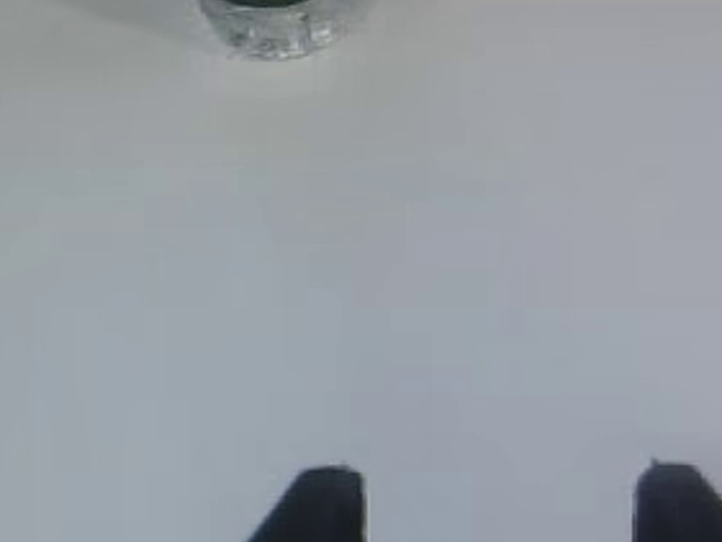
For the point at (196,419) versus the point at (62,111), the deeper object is the point at (62,111).
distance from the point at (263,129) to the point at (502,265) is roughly 10 cm
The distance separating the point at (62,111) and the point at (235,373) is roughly 13 cm.
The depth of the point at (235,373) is 39 cm.
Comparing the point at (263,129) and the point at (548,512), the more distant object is the point at (263,129).
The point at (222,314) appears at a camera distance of 40 cm.
